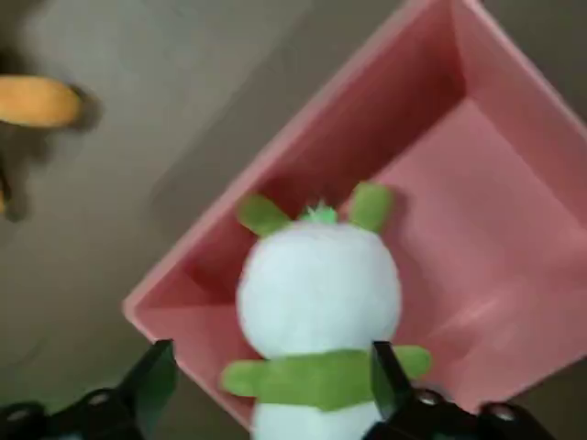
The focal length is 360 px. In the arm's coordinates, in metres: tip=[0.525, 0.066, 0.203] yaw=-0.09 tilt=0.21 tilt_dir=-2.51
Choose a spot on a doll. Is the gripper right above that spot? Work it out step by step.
Doll: pixel (317, 293)
Where the gripper would land: (304, 267)
Error right in the picture ≈ 0.009 m
Error up in the picture ≈ -0.015 m
Picture right, in the arm's axes = (cos(yaw), sin(yaw)) = (cos(-0.09), sin(-0.09)) = (0.996, -0.090)
Picture up, in the arm's axes = (-sin(yaw), cos(yaw)) = (0.090, 0.996)
Move = error right × picture right + error up × picture up = 0.009 × (0.996, -0.090) + (-0.015) × (0.090, 0.996) = (0.008, -0.016) m
Target = tip + move = (0.525, 0.066) + (0.008, -0.016) = (0.533, 0.050) m
Distance to move = √(0.008² + (-0.016)²) = 0.018 m
Lined up (within 0.02 m)? 0.018 < 0.02, so yes
